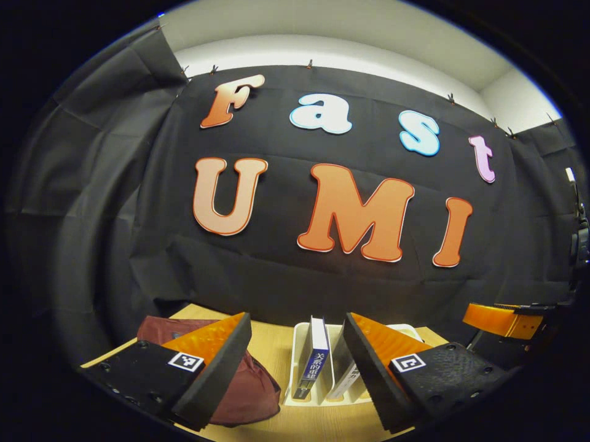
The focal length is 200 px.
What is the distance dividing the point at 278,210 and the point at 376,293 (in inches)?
19.85

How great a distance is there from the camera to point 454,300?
58.3 centimetres

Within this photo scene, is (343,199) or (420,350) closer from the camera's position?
(420,350)

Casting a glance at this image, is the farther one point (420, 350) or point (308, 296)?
point (308, 296)

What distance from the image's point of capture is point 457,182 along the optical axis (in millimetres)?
537

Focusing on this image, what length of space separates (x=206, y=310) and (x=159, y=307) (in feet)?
0.706

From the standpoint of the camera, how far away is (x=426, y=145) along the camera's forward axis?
1.859 ft

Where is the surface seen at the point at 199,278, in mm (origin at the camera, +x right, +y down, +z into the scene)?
(-386, 261, 696)

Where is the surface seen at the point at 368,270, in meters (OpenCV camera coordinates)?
(0.262, 0.199, 0.646)

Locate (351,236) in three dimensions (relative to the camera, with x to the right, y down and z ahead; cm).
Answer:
(18.8, 5.9, 63.5)

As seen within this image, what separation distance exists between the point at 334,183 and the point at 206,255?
1.829 ft

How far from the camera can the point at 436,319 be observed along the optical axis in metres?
0.620

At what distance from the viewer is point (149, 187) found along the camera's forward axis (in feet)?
2.128

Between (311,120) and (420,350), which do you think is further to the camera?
(311,120)

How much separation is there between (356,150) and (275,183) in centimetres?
32.0

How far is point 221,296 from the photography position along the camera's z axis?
69.8 centimetres

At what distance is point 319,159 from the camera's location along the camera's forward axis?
2.124 feet

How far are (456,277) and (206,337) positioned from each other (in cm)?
88.1

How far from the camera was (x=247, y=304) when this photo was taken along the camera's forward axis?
0.691 m

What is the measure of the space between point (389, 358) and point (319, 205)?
23.23 inches

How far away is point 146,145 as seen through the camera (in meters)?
0.646
